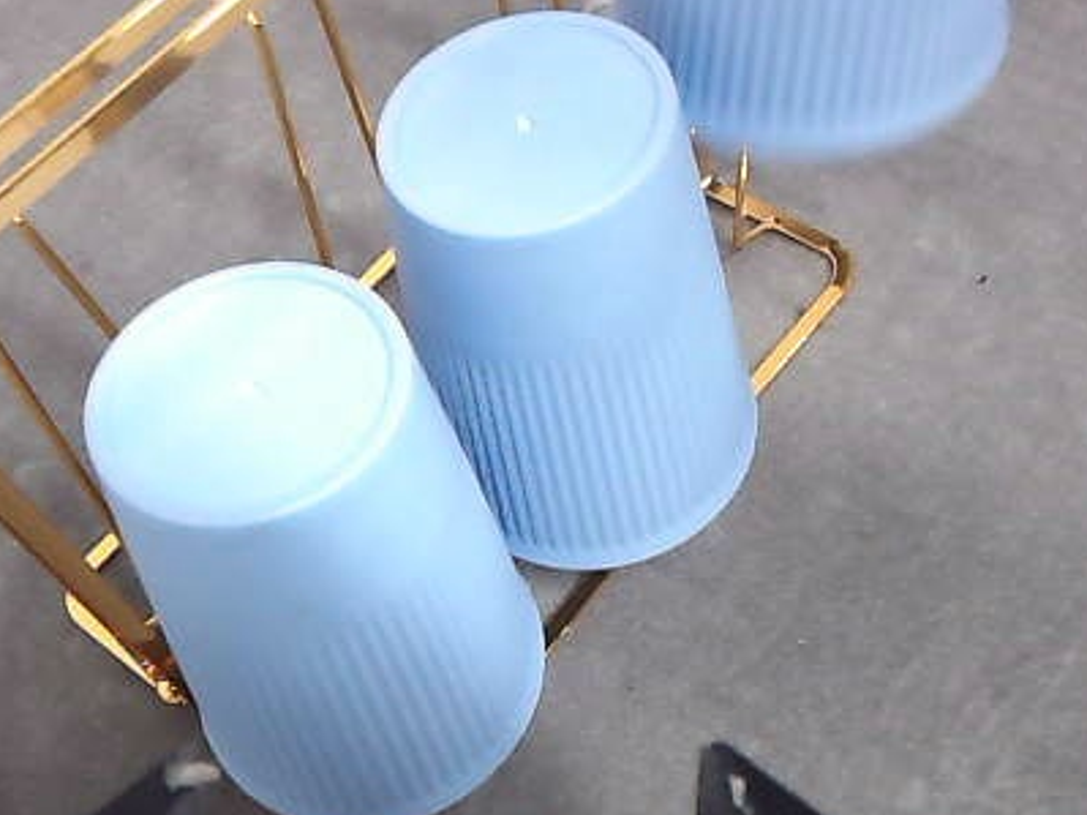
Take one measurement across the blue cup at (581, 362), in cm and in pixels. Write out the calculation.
True span ~ 12.0 cm
Edge pixels: (496, 20), (631, 562)
Apparent span = sqrt((631 - 496)**2 + (562 - 20)**2) = 559 px
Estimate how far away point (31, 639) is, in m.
0.362
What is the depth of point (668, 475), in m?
0.269
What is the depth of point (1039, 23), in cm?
41.7
